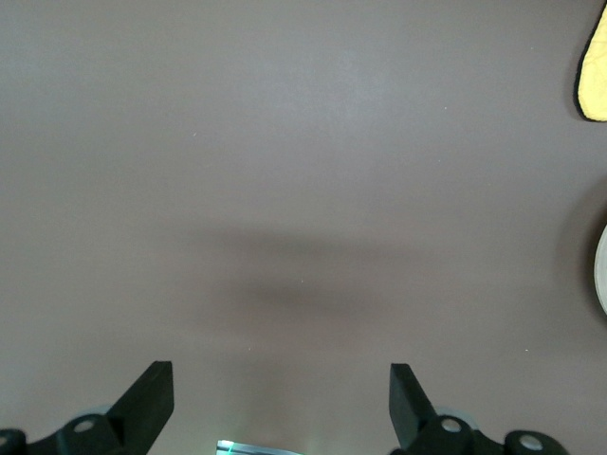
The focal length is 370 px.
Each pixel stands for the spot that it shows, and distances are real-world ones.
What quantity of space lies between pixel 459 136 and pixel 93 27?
55.6cm

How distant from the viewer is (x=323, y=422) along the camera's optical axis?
0.648 meters

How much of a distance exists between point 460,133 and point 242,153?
12.73 inches

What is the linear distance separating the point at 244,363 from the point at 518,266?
475mm

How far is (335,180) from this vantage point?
0.556 m

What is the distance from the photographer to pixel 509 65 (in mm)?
513

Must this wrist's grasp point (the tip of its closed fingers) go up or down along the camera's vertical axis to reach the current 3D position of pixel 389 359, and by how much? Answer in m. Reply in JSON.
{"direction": "down", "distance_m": 0.153}

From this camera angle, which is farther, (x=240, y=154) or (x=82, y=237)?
(x=82, y=237)

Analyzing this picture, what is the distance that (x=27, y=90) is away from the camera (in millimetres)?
552

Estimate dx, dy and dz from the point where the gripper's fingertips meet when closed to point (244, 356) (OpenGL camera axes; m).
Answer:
(-0.096, -0.152, -0.463)

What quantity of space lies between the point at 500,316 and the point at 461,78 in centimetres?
37.4

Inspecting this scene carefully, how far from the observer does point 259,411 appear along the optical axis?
649 millimetres

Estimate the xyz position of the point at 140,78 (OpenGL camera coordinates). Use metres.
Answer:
(-0.245, 0.227, -0.540)

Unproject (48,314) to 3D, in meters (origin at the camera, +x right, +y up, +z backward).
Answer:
(-0.445, -0.143, -0.629)

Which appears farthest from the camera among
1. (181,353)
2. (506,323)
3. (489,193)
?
(181,353)

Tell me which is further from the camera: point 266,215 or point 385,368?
point 385,368

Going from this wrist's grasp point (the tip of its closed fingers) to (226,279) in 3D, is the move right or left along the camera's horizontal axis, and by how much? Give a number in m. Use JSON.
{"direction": "left", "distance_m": 0.120}

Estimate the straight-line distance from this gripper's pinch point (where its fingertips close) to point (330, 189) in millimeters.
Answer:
417

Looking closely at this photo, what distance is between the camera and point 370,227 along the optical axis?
1.868ft

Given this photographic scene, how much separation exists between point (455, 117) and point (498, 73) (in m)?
0.081

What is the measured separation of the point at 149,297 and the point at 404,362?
0.442 meters

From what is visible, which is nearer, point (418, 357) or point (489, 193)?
point (489, 193)

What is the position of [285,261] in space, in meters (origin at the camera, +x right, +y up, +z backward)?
(-0.034, -0.047, -0.586)

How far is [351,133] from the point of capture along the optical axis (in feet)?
1.775

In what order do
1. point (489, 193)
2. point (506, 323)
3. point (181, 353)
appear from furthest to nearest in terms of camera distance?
point (181, 353), point (506, 323), point (489, 193)

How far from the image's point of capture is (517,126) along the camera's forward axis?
1.736 feet

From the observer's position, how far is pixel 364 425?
644mm
